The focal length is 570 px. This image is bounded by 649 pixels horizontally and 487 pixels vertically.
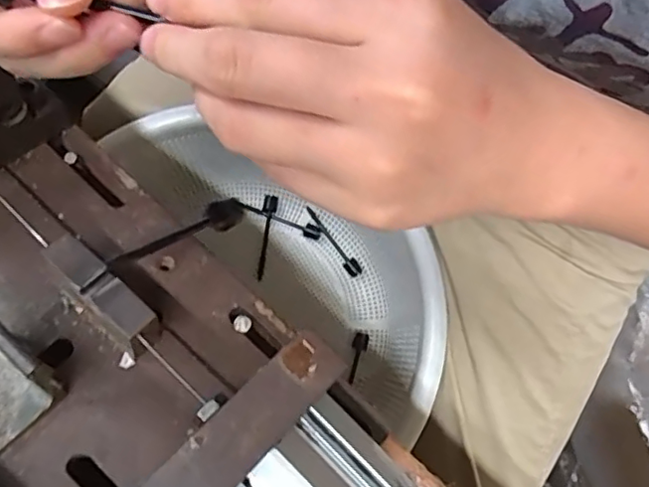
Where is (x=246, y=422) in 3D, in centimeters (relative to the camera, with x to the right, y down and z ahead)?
(-2.3, 5.4, 17.0)

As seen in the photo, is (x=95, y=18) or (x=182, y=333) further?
(x=182, y=333)

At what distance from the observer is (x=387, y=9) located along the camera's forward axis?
139mm

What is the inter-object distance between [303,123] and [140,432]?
149 mm

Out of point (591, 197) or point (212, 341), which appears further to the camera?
point (212, 341)

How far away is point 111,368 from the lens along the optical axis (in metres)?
0.23

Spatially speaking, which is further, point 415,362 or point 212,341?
point 415,362

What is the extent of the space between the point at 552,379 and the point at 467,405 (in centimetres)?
6.6

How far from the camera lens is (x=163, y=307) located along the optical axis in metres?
0.25

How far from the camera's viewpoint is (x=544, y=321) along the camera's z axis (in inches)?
16.66

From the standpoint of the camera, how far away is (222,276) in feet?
0.86

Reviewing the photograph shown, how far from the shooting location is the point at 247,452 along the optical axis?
0.546 ft

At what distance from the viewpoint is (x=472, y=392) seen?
434mm

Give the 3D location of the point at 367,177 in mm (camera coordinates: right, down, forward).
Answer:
(12, -18, 154)

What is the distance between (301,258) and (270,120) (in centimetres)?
43.5

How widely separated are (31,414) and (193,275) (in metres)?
0.08

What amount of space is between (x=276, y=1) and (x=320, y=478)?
0.14 metres

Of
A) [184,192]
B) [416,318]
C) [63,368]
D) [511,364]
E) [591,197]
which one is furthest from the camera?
[184,192]

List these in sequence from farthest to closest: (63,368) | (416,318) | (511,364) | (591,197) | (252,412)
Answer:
(416,318) > (511,364) > (63,368) > (591,197) > (252,412)

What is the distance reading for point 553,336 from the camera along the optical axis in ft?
1.38

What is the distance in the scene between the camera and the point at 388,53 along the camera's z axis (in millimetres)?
139

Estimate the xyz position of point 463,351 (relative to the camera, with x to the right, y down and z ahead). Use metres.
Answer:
(0.109, 0.085, 0.442)

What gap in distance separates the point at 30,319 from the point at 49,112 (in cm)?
9.6
